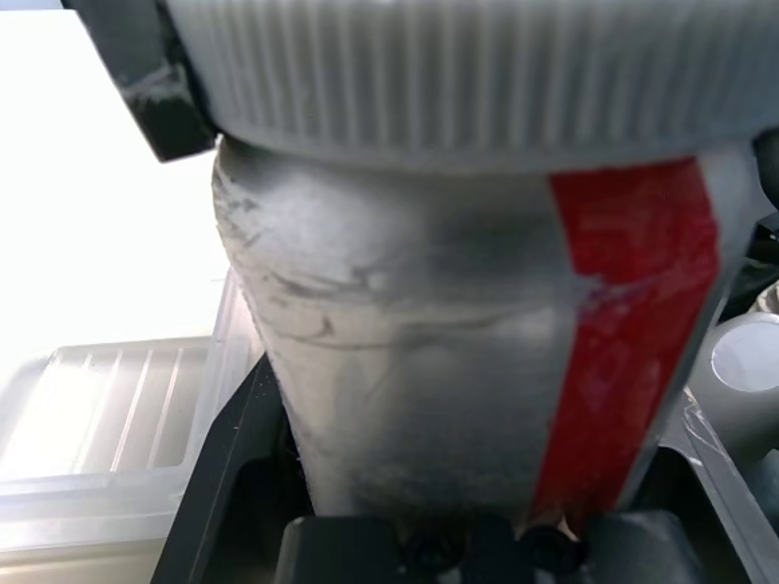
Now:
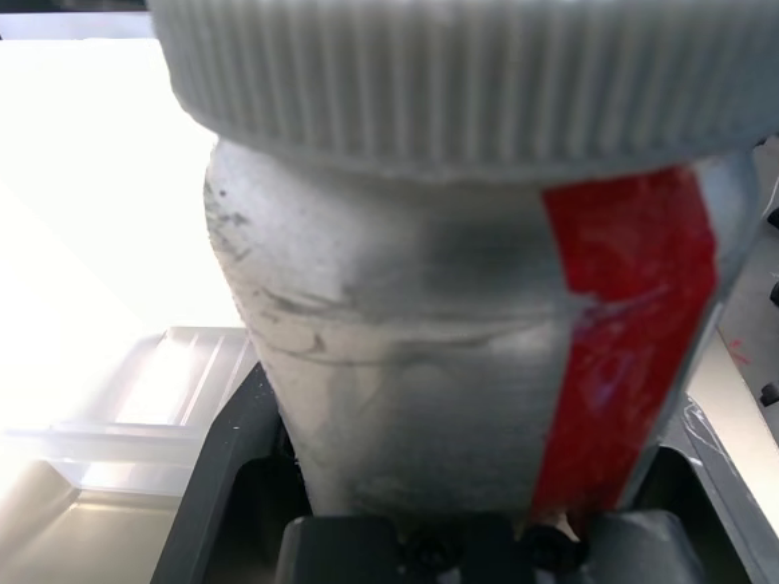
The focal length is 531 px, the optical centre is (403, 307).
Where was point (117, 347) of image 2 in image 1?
out of view
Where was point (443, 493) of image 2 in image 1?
moved
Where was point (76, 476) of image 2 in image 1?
out of view
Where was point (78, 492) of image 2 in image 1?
out of view
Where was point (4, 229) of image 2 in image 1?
out of view
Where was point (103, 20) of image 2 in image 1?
out of view
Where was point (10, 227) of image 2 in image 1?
out of view
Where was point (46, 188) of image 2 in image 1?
out of view
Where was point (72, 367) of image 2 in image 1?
out of view
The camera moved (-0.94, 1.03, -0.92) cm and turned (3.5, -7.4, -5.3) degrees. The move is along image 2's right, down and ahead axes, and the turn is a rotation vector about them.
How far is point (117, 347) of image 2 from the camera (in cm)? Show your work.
In image 1: out of view, so can't triangulate
Depth by eye ≈ 24.8 cm
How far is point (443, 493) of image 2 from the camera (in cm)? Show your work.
In image 1: it moved, so can't triangulate
Depth by eye ≈ 6.4 cm
